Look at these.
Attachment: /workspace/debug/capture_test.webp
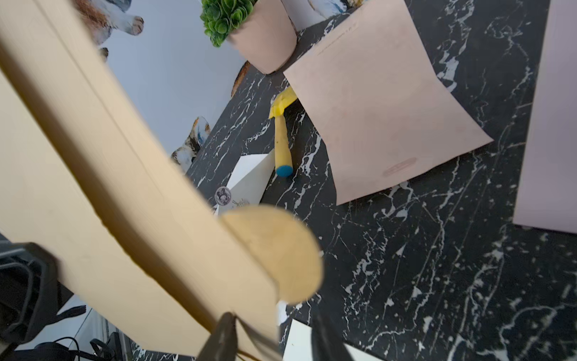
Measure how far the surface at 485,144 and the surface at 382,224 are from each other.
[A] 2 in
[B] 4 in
[B] 4 in
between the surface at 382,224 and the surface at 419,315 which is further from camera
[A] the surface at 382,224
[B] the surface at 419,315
[A] the surface at 382,224
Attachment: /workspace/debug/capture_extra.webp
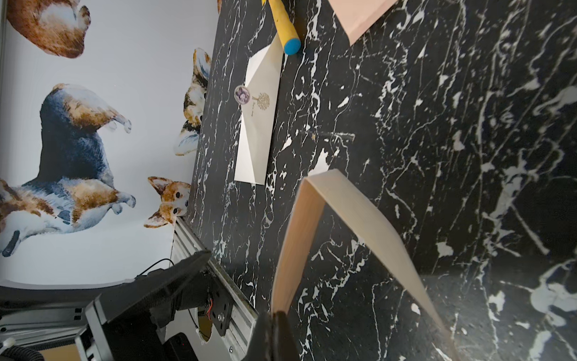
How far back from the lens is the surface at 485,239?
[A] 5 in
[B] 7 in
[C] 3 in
[B] 7 in
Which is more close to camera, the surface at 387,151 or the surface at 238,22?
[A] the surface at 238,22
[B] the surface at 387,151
[B] the surface at 387,151
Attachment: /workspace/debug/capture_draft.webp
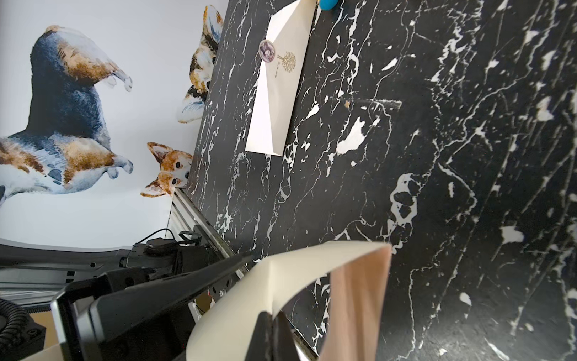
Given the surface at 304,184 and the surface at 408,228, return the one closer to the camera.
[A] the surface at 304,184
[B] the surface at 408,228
[B] the surface at 408,228
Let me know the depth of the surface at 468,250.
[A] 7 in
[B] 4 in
[A] 7 in
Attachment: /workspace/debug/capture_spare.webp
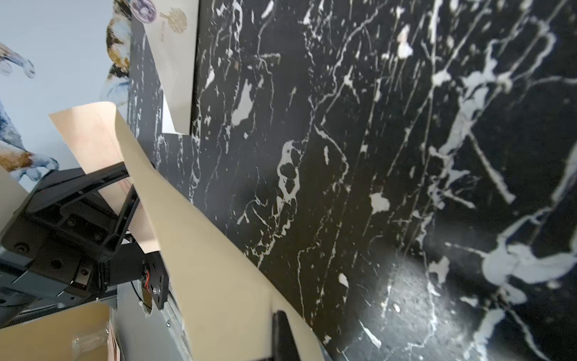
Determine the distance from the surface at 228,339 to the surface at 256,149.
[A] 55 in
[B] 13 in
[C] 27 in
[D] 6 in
[D] 6 in
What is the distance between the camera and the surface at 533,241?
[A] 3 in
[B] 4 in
[B] 4 in
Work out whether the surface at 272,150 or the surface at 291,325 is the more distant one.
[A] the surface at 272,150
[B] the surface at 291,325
[A] the surface at 272,150
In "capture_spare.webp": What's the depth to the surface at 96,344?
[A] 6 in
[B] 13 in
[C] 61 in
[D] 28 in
[D] 28 in
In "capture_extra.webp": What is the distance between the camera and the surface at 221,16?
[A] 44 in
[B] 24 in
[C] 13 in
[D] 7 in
[B] 24 in
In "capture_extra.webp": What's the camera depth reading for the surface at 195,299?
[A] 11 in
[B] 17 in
[B] 17 in
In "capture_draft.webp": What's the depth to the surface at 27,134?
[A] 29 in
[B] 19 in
[B] 19 in
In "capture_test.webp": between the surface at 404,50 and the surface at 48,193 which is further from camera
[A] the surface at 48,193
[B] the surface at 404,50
[B] the surface at 404,50
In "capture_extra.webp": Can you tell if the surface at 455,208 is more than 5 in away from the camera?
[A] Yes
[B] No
[A] Yes
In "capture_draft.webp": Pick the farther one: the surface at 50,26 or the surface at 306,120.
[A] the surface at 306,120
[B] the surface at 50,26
[B] the surface at 50,26
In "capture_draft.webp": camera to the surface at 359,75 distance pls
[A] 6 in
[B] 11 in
[B] 11 in
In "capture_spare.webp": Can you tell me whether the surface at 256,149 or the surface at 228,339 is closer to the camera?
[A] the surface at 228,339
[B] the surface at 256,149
[A] the surface at 228,339
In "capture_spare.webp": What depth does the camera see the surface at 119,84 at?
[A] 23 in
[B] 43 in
[A] 23 in
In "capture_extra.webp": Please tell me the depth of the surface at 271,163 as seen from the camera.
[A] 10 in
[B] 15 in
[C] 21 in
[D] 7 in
[B] 15 in
